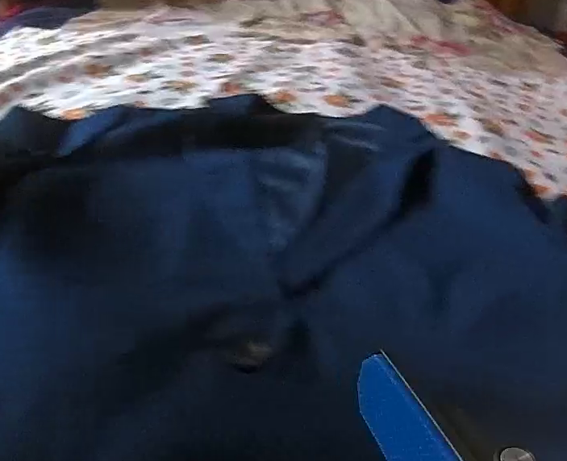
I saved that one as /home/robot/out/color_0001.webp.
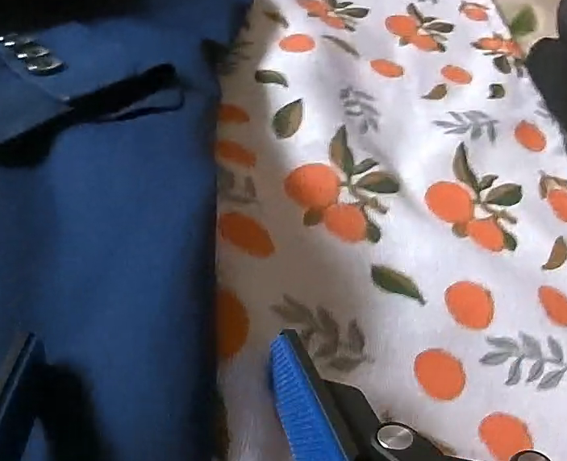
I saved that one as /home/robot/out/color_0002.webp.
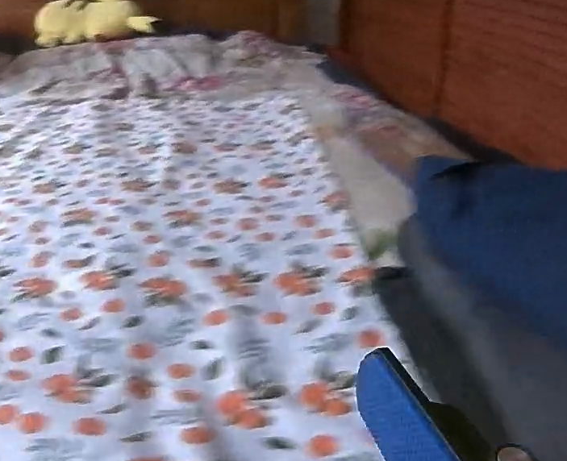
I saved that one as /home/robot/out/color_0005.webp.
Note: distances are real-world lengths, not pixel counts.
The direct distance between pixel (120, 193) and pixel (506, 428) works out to 589 millimetres.
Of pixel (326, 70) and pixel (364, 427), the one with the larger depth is pixel (326, 70).
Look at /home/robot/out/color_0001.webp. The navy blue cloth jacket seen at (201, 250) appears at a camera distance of 315 millimetres.
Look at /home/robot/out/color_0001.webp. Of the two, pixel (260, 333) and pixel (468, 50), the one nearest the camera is pixel (260, 333).
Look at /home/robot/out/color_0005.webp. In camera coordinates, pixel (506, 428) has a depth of 256 millimetres.
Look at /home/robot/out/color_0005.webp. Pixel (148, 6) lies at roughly 1780 millimetres from the camera.
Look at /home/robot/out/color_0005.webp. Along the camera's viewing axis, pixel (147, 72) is 1450 millimetres out.
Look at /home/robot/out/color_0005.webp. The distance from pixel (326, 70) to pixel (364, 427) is 1296 millimetres.
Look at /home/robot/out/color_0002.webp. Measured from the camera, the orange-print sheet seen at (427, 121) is 255 millimetres away.
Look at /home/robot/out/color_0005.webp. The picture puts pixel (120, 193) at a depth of 684 millimetres.
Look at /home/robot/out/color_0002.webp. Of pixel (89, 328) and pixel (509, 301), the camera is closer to pixel (89, 328).
